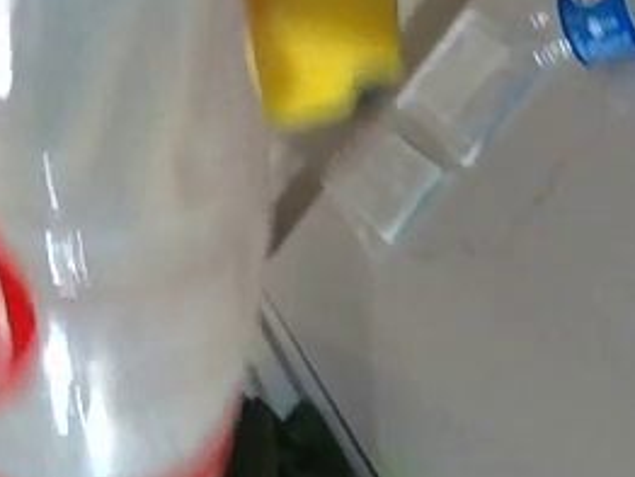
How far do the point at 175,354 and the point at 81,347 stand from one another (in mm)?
12

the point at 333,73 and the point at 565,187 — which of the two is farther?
the point at 565,187

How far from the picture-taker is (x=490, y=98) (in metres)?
0.68

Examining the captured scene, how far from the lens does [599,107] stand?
607 millimetres

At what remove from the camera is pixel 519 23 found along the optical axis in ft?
2.29

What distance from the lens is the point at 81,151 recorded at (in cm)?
9.8

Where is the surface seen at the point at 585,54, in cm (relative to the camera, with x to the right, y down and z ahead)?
(16.4, -11.4, 58.6)

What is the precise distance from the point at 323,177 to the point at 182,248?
68.2cm

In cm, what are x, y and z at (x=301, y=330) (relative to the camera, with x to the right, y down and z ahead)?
(-1.3, 6.7, 73.5)

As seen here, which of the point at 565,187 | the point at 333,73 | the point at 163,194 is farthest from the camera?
the point at 565,187

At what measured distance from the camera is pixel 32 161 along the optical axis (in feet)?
0.32

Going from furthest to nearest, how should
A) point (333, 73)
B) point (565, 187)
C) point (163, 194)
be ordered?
point (565, 187)
point (333, 73)
point (163, 194)

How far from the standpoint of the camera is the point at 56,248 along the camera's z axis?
102 millimetres

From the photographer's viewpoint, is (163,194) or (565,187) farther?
(565,187)

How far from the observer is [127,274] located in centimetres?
10.5

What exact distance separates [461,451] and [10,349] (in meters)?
0.49

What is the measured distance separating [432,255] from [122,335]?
22.12 inches

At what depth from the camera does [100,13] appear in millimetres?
93

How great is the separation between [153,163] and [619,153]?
20.47 inches

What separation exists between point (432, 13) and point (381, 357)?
0.31m

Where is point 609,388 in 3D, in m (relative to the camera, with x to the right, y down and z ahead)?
(0.152, 0.077, 0.523)

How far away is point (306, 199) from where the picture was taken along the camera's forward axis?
2.681 feet
